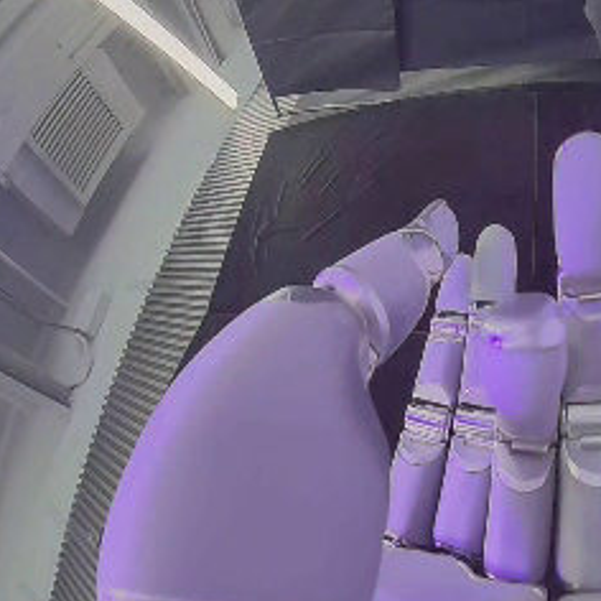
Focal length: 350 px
1. I want to know how far point <398, 90> is from the camera.
A: 0.5 ft B: 3.7 ft C: 1.9 ft D: 0.9 ft
B
2. Tell me how far into the scene point <245, 248> sits, measured from the camera.
A: 4.0 ft B: 6.0 ft C: 2.7 ft D: 8.9 ft
A
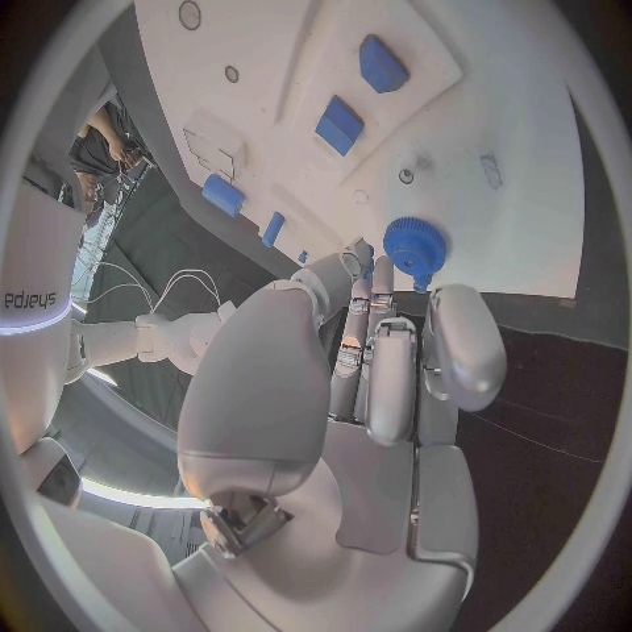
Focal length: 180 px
3. I want to know how far point <398, 191> is from the camera.
A: 0.4 ft B: 0.2 ft
A
4. Tell me how far into the scene point <441, 257> sits, measured from the camera.
A: 0.4 ft B: 0.2 ft
A
